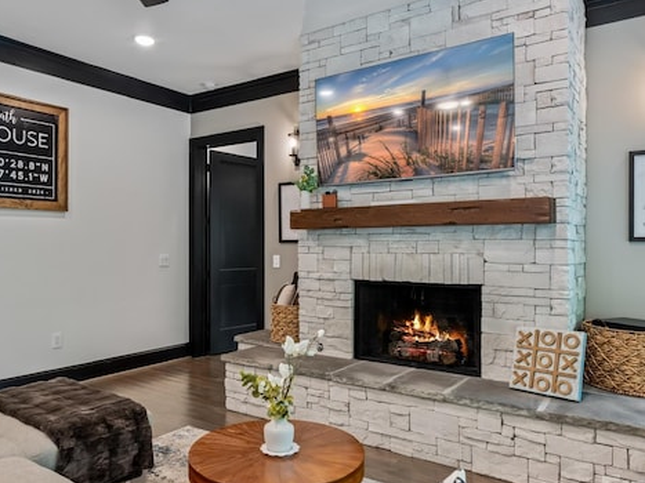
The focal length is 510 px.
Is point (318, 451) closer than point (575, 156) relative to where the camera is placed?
Yes

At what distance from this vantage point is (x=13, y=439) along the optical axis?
2.13m

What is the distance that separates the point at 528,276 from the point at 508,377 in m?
0.64

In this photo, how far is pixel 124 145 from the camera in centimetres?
500

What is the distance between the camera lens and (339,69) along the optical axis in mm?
3924

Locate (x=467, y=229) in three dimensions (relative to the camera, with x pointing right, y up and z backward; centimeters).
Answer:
(95, 7, -340)

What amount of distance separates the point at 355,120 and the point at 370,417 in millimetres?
2107

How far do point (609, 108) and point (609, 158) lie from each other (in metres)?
0.33

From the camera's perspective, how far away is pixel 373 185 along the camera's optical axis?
12.4 feet

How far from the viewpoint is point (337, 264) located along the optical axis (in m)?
3.92

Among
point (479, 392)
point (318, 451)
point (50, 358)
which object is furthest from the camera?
point (50, 358)

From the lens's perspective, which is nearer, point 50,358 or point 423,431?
point 423,431

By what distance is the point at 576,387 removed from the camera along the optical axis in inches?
110

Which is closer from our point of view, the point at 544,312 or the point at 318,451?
the point at 318,451

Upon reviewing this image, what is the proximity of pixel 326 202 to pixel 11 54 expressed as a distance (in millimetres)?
2864

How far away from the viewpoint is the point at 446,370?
346 centimetres

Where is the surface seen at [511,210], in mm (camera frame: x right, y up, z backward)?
(1126, 183, -3094)

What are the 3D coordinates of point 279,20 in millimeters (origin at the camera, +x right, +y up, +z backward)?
(-319, 1632, -3814)

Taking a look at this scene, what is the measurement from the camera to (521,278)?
126 inches

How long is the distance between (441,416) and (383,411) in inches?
14.8

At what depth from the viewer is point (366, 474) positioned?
2814mm

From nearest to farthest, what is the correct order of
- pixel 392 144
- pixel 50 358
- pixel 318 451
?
1. pixel 318 451
2. pixel 392 144
3. pixel 50 358

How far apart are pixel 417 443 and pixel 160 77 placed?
4132 mm
